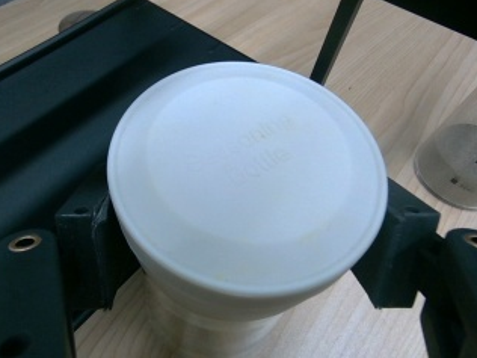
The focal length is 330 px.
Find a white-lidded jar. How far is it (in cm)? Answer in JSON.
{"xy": [248, 183], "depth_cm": 7.1}
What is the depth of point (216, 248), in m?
0.063
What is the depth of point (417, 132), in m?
0.267
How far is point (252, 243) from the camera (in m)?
0.063
